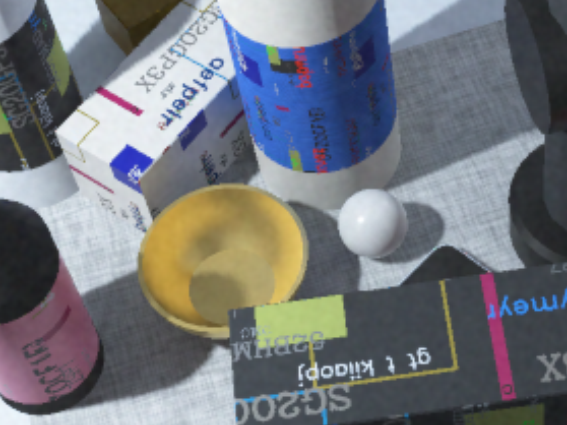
Which is the far one, the surface at (277,159) or the bottle located at (11,295)?
surface at (277,159)
How far away does the surface at (505,78) sit from the point where this was shot in cm? Leave out the unit.
96.9
Which is farther away in this picture, the surface at (183,210) or the surface at (417,419)?
surface at (183,210)
please estimate depth for the ball located at (372,222)
Report lengths in cm. Leave out the unit.
88.0
How far would I have to move to get from the surface at (277,159) to the bottle located at (11,295) in a straight line in cm? Leave out the unit.
19.1
How far does the surface at (210,112) lie from the point of view of this shot in cm? Leave out the unit.
90.9
